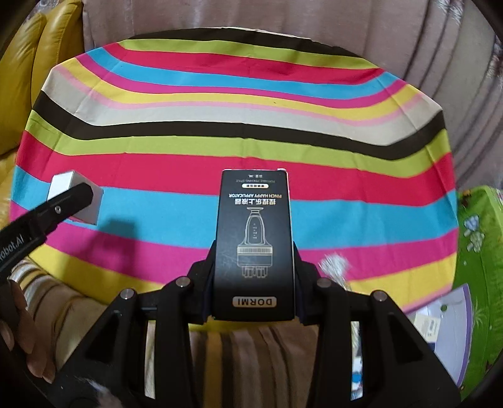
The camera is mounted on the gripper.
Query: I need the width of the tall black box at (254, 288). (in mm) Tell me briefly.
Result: Approximately 37 millimetres.
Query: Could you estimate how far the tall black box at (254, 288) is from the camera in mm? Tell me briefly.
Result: The tall black box at (254, 288) sits about 82 millimetres away.
